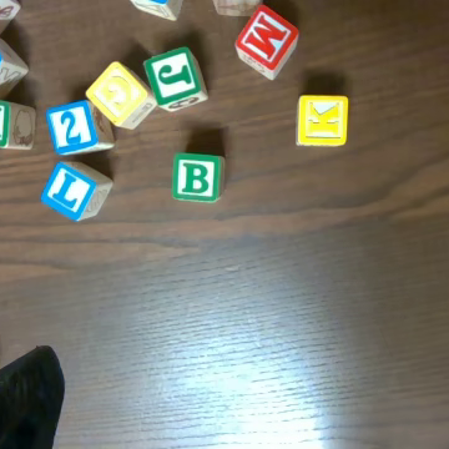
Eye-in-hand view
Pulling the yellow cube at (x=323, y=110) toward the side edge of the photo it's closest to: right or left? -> Right.
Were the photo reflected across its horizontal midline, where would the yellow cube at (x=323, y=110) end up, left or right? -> Right.
